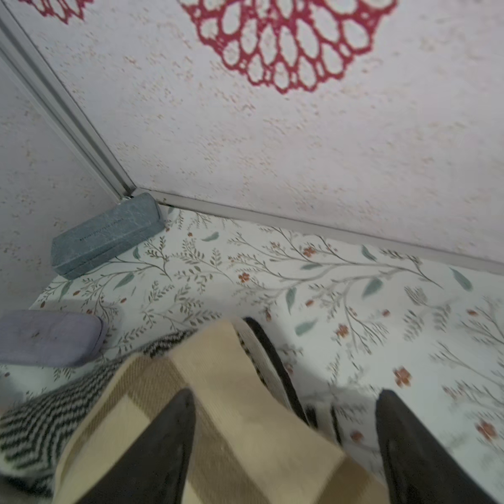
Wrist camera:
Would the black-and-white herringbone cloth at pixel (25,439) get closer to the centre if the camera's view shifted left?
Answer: yes
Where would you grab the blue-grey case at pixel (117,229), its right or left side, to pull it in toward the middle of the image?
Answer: right
